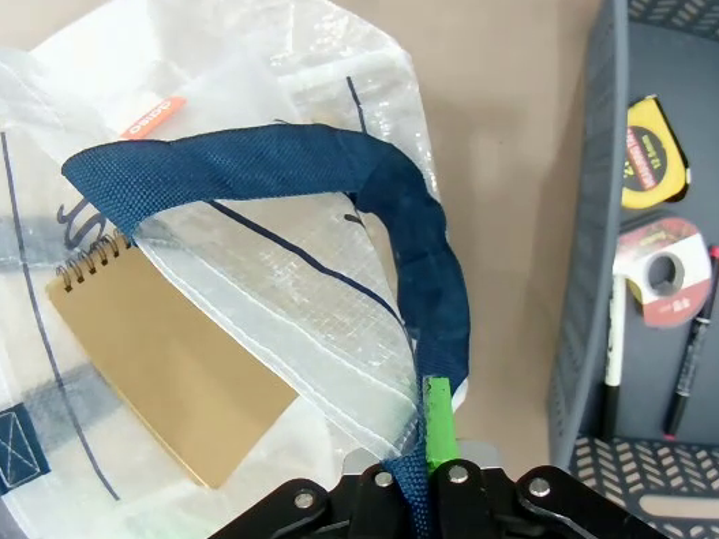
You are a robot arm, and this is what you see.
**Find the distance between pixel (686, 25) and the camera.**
23.9 cm

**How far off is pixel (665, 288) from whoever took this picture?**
28.2 cm

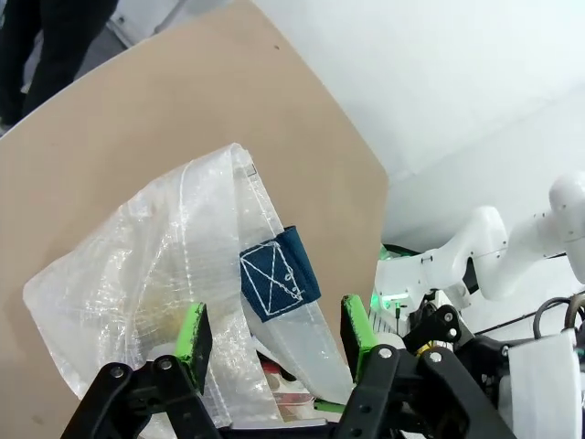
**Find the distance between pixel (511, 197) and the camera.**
138.9 cm

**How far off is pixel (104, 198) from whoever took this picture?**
30.2 cm

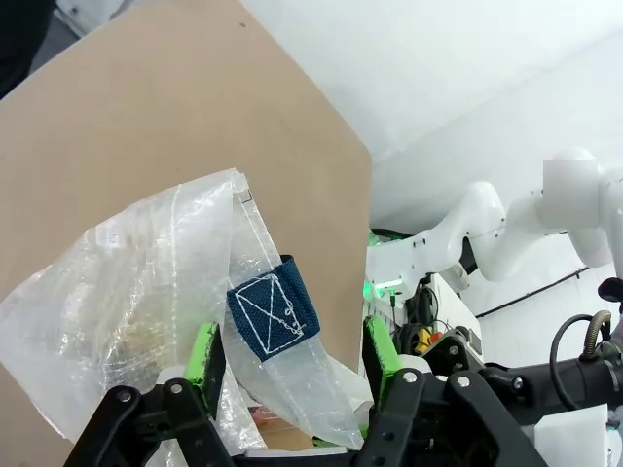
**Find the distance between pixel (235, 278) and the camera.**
15.8 cm

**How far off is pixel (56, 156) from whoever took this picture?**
26.9 cm

